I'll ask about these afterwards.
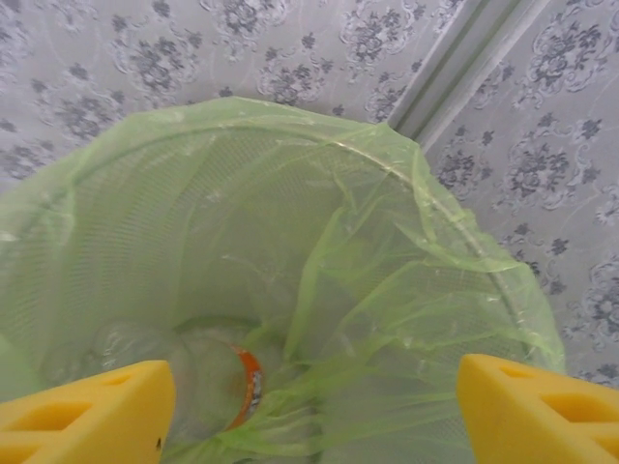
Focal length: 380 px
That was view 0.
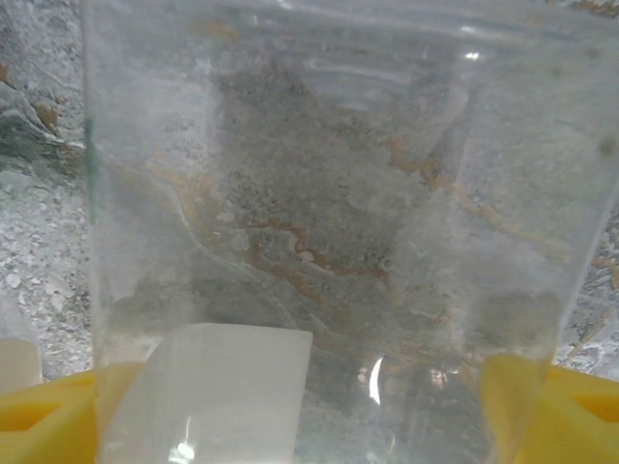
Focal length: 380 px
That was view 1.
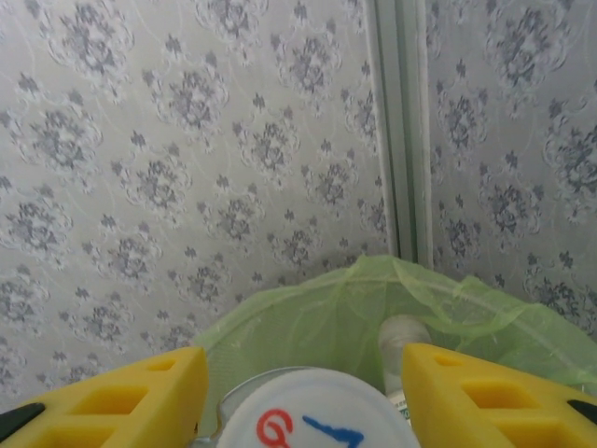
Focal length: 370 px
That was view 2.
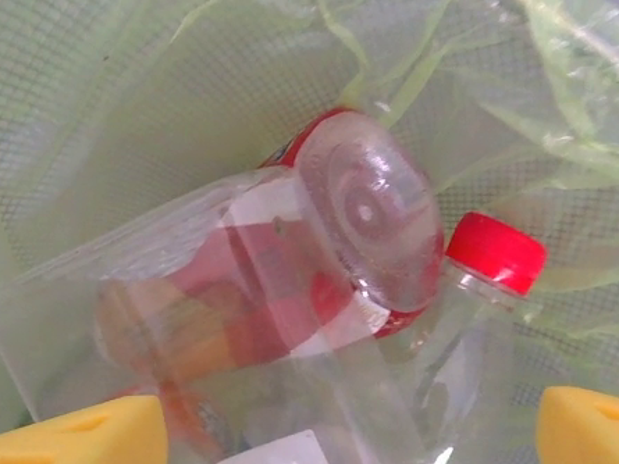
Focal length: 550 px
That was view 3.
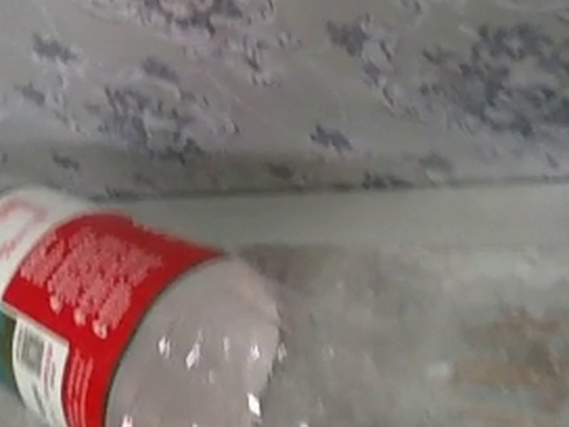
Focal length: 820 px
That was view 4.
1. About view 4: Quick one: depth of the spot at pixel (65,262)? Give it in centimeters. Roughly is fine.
It's 22 centimetres away.
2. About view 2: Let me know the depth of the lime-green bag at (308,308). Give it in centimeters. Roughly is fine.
Roughly 30 centimetres.
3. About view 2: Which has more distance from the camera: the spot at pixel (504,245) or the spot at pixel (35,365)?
It would be the spot at pixel (35,365).
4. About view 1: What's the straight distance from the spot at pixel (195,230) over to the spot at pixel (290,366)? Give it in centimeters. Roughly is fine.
Roughly 5 centimetres.
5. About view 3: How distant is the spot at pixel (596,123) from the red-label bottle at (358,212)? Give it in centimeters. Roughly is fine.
It comes to 7 centimetres.
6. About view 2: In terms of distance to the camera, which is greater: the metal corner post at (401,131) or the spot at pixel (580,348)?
That's the metal corner post at (401,131).
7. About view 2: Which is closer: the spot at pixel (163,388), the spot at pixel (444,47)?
The nearer one is the spot at pixel (163,388).
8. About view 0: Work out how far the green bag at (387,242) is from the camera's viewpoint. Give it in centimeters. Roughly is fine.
Roughly 27 centimetres from the viewpoint.
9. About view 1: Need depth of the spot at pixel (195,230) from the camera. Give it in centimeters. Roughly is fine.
It's roughly 10 centimetres from the lens.
